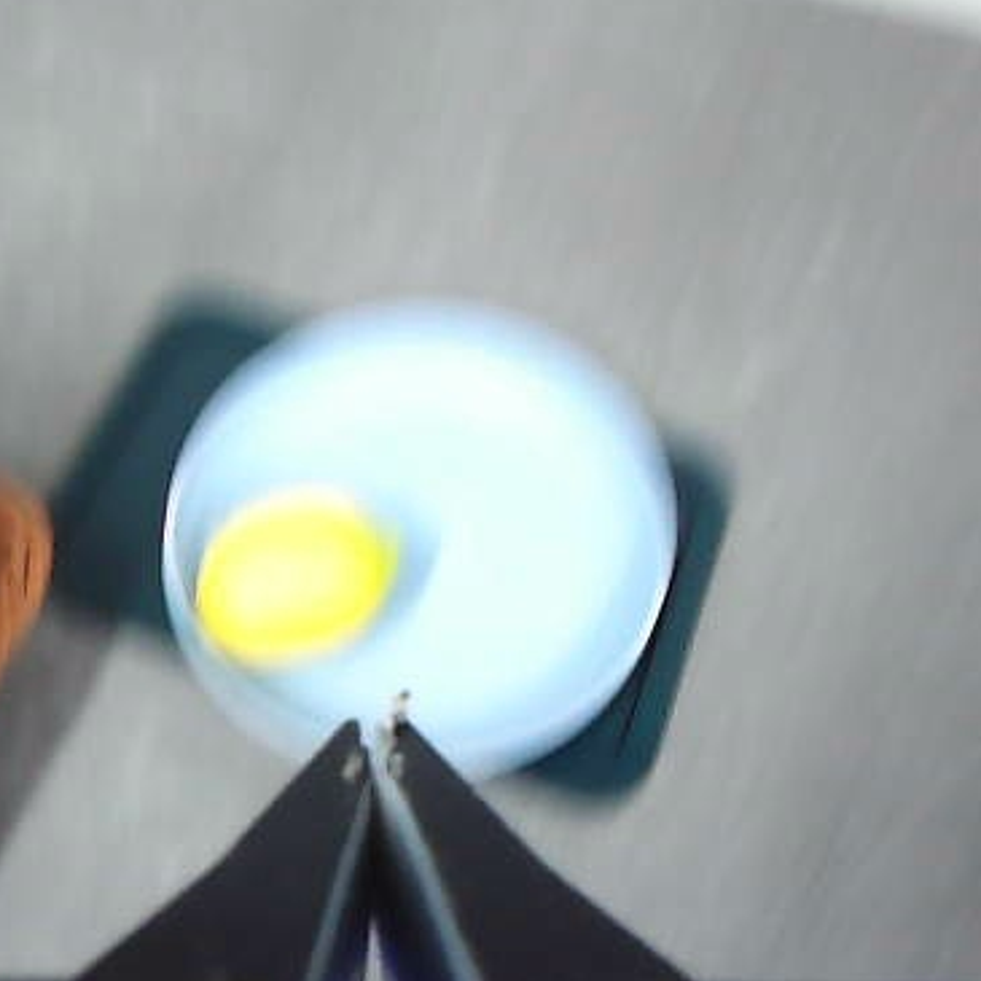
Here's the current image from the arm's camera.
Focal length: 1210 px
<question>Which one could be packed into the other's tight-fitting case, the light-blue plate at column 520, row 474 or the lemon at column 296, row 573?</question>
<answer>the lemon</answer>
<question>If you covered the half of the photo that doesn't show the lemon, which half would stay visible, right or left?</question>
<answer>left</answer>
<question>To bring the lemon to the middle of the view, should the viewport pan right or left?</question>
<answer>left</answer>
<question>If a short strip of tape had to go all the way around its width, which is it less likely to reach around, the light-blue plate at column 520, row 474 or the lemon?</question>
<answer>the light-blue plate</answer>
